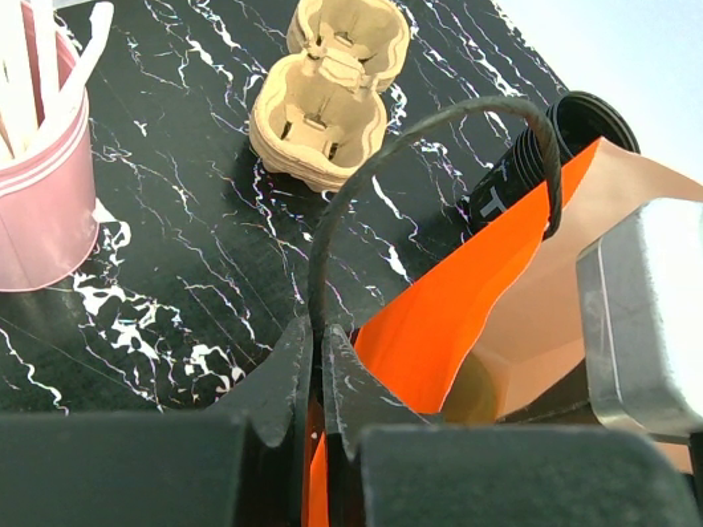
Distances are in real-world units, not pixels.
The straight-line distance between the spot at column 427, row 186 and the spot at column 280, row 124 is 166 mm.
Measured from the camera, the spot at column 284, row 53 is 511 mm away.
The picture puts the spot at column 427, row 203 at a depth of 511 mm.
